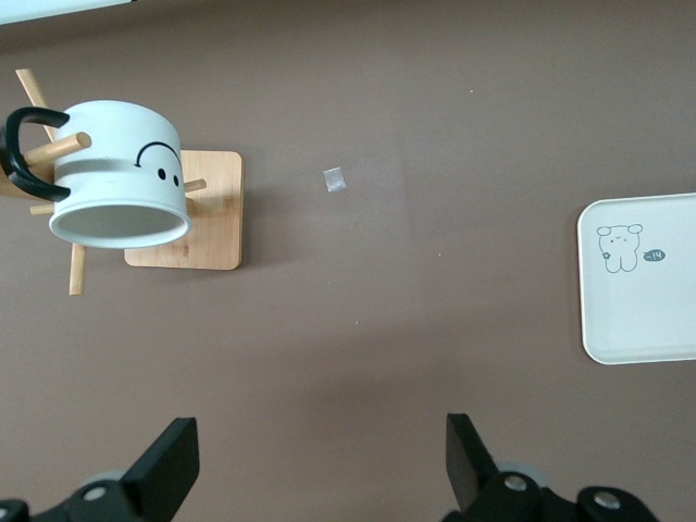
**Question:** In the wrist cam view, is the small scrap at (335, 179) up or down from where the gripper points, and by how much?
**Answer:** Offset is 0.142m up.

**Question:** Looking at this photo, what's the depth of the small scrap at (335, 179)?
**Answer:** 0.571m.

